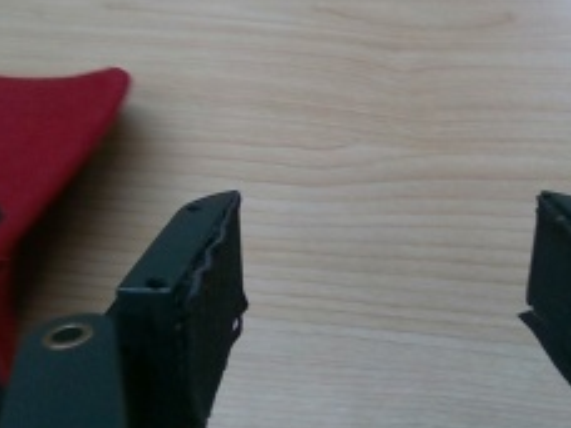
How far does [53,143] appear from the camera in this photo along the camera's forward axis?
0.22 meters

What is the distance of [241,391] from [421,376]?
0.05 meters

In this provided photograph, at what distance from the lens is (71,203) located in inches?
8.37

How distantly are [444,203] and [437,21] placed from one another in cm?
11.2

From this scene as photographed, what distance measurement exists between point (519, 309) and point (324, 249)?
6.4cm

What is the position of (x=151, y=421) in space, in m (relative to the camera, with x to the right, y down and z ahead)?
(-0.018, 0.028, 0.076)

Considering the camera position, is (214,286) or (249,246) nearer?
(214,286)

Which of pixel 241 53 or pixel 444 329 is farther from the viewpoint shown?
pixel 241 53

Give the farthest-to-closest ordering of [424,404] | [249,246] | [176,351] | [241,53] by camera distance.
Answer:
[241,53] > [249,246] > [424,404] > [176,351]

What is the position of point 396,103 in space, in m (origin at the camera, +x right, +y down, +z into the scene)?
(0.046, -0.045, 0.220)

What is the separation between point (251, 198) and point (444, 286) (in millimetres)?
75

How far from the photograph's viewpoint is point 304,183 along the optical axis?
7.90 inches

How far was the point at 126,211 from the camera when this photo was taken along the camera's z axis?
0.21 metres

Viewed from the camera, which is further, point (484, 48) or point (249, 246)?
point (484, 48)

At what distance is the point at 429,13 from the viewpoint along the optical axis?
0.839 feet

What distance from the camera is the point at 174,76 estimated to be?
0.25 m

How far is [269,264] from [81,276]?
0.208 feet

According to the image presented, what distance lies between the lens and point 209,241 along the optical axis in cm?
8.7

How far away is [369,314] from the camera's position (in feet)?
0.54

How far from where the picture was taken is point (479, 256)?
17.1 centimetres

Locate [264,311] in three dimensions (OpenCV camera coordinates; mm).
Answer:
(-6, 30, 171)

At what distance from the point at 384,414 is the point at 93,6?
0.26m

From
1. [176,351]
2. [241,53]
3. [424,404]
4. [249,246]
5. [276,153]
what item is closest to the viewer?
[176,351]
